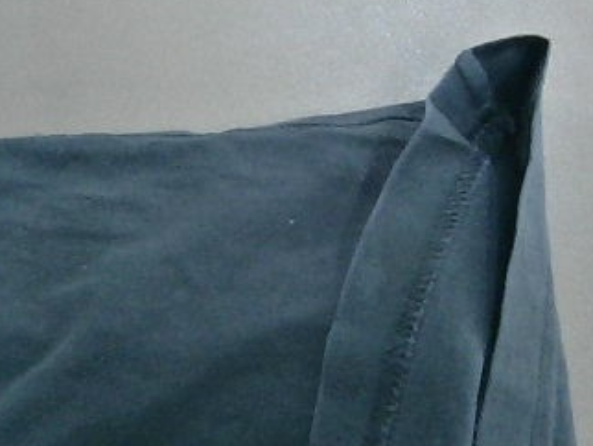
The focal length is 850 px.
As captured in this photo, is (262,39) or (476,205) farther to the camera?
(262,39)

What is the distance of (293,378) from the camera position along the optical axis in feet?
0.74

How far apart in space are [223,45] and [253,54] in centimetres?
1.0

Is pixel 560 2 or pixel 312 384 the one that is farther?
pixel 560 2

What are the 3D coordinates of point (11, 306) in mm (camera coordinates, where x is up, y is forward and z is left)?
(-23, 234, 78)

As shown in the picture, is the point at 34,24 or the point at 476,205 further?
the point at 34,24

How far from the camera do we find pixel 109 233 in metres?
0.24

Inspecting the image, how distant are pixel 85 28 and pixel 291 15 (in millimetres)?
67

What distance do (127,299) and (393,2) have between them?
132mm

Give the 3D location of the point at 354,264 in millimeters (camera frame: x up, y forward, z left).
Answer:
(-11, 227, -16)

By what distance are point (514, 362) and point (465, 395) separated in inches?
0.65

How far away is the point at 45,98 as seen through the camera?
0.27 m

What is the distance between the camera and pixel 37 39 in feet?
0.91

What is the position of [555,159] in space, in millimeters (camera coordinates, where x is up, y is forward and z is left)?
(20, 262, -80)

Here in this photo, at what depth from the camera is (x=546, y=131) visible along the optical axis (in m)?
0.27

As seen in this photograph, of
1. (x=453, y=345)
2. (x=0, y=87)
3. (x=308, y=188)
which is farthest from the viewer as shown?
(x=0, y=87)

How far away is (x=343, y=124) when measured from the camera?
0.814 feet

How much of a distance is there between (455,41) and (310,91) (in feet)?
0.17

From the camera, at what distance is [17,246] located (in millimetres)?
240

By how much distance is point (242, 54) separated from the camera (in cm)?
27.6

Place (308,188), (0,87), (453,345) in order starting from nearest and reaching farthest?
(453,345) < (308,188) < (0,87)

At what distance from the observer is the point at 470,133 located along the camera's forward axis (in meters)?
0.23

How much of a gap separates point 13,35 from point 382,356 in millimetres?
160
